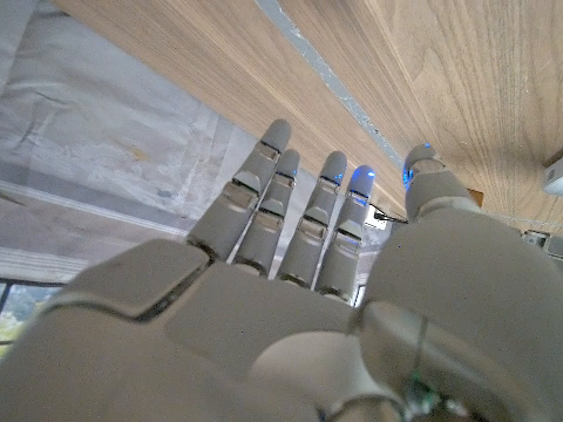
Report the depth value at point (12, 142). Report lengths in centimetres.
~32.1 centimetres
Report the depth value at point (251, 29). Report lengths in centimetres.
~24.9 centimetres
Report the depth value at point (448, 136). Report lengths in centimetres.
~29.6 centimetres
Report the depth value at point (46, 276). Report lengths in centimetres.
~34.8 centimetres
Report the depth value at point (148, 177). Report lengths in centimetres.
~41.4 centimetres
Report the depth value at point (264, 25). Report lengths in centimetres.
~23.7 centimetres
